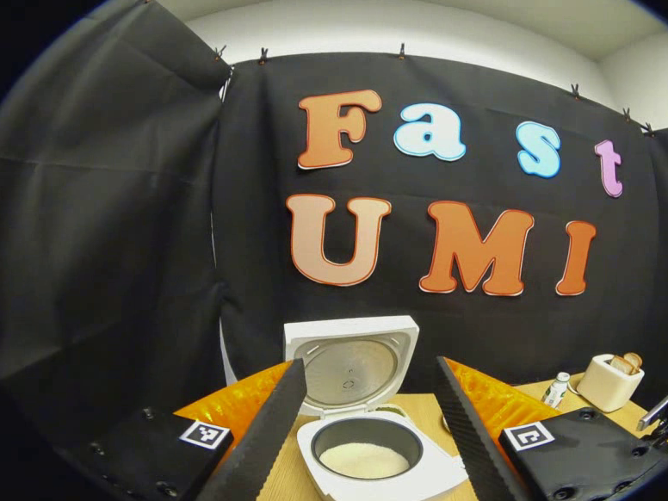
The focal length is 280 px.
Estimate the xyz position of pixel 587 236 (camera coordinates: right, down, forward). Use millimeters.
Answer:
(853, -58, 636)

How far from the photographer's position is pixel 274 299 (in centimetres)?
91.1

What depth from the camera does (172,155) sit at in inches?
25.58

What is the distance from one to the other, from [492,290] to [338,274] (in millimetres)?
479

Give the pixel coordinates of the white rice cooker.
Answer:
(378,480)

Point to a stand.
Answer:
(667,407)

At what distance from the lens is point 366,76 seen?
760 mm

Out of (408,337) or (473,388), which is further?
(408,337)

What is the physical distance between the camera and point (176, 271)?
0.710m

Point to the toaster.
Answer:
(609, 381)

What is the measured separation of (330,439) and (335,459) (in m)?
0.061

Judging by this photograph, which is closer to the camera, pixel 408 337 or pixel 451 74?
pixel 408 337

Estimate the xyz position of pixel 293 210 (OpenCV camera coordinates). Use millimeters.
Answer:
(-128, -140, 838)

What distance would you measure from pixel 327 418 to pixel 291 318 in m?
0.459

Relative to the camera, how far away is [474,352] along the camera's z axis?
75.3cm

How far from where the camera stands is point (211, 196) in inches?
34.59

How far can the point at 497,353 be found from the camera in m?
0.738

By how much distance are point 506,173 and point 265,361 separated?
1.110 metres

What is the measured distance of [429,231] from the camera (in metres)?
0.757

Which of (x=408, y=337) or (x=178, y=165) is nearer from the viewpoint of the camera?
(x=408, y=337)
